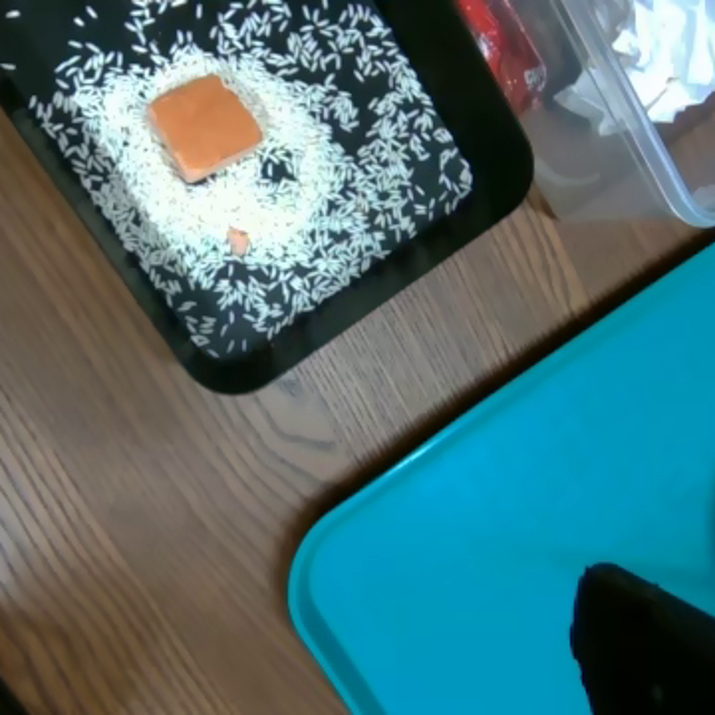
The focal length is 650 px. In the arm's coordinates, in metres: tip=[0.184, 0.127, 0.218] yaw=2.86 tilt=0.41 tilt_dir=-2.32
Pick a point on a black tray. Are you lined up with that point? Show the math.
Black tray: pixel (227, 368)
Spot straight below the gripper: (181, 385)
Offset right in the picture ≈ 0.022 m
Offset up in the picture ≈ 0.009 m
Picture right, in the arm's axes = (cos(yaw), sin(yaw)) = (cos(2.86), sin(2.86)) = (-0.961, 0.278)
Picture up, in the arm's axes = (-sin(yaw), cos(yaw)) = (-0.278, -0.961)
Move = offset right · picture right + offset up · picture up = 0.022 · (-0.961, 0.278) + 0.009 · (-0.278, -0.961) = (-0.024, -0.003) m
Target = tip + move = (0.184, 0.127) + (-0.024, -0.003) = (0.160, 0.124) m
Distance to move = √((-0.024)² + (-0.003)²) = 0.024 m
Lined up (within 0.02 m)? 0.024 ≥ 0.02, so no
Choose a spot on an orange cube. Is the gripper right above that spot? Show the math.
Orange cube: pixel (205, 122)
Spot straight below the gripper: (181, 385)
Offset right in the picture ≈ 0.009 m
Offset up in the picture ≈ 0.119 m
Picture right, in the arm's axes = (cos(yaw), sin(yaw)) = (cos(2.86), sin(2.86)) = (-0.961, 0.278)
Picture up, in the arm's axes = (-sin(yaw), cos(yaw)) = (-0.278, -0.961)
Move = offset right · picture right + offset up · picture up = 0.009 · (-0.961, 0.278) + 0.119 · (-0.278, -0.961) = (-0.042, -0.112) m
Target = tip + move = (0.184, 0.127) + (-0.042, -0.112) = (0.142, 0.015) m
Distance to move = √((-0.042)² + (-0.112)²) = 0.120 m
Lined up (within 0.02 m)? 0.120 ≥ 0.02, so no
